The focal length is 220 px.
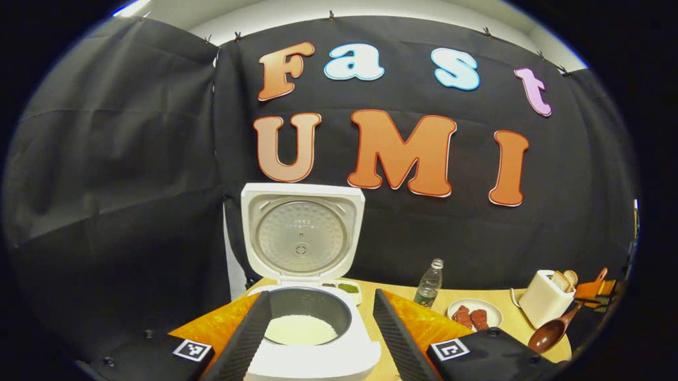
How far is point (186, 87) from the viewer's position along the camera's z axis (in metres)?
0.716

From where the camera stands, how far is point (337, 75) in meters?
0.755

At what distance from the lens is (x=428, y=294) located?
0.459 metres

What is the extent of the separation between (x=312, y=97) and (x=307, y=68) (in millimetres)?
182

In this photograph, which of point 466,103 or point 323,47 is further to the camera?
point 323,47

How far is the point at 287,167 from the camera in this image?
34.89 inches

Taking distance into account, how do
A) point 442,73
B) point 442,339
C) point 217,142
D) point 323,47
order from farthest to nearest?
point 217,142 > point 323,47 > point 442,73 > point 442,339

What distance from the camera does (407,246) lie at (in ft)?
2.395

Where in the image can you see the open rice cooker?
[308, 339]

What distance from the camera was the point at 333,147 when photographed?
2.597 feet

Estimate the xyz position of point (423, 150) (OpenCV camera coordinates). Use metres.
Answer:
(0.286, -0.155, 0.672)

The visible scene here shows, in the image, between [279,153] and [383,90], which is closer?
[383,90]

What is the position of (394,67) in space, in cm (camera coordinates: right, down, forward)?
(22.2, -54.0, 67.6)

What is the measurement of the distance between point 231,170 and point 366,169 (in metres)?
0.686

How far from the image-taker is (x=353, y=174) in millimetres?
770

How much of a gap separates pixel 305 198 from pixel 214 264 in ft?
2.898

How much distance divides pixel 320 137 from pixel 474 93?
62.9cm

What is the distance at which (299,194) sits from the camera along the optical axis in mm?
397
